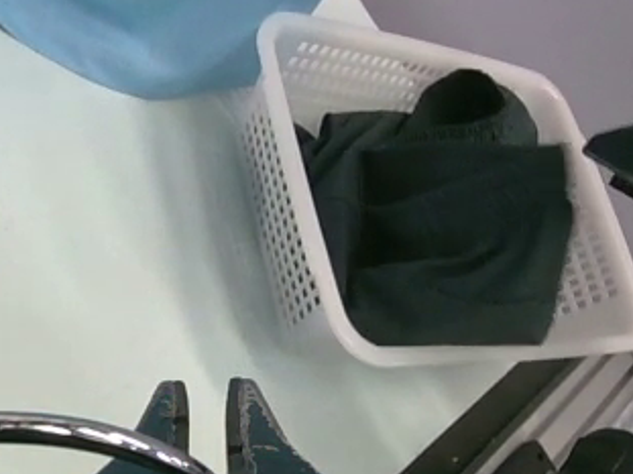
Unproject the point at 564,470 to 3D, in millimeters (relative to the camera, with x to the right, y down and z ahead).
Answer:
(164, 156, 539)

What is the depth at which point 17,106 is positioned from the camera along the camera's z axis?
53.5 cm

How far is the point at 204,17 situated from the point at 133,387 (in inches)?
10.31

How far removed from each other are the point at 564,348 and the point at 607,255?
148 millimetres

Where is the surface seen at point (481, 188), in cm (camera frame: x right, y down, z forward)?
(12.7, -3.7, 65.0)

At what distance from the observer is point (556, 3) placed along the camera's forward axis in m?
0.79

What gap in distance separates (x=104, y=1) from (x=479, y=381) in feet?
1.42

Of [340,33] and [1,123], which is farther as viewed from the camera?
[340,33]

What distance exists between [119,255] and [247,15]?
189 mm

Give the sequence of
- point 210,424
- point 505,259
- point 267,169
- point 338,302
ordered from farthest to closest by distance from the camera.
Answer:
point 505,259 > point 267,169 > point 338,302 > point 210,424

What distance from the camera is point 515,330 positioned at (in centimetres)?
58.3

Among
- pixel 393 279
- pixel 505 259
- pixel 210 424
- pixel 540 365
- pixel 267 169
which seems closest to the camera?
pixel 210 424

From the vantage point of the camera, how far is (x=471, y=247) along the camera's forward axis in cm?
63.6

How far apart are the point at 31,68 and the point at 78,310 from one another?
0.18m

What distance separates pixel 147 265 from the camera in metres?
0.54

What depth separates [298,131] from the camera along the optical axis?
66.5 centimetres

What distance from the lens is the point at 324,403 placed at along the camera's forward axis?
0.58m

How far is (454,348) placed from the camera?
53.8 centimetres

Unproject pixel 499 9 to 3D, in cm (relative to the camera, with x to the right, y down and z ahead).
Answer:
(17.5, -22.0, 82.0)

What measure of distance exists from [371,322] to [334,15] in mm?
411

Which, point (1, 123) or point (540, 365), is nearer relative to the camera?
point (1, 123)

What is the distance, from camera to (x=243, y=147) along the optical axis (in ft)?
2.11

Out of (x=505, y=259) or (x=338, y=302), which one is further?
(x=505, y=259)
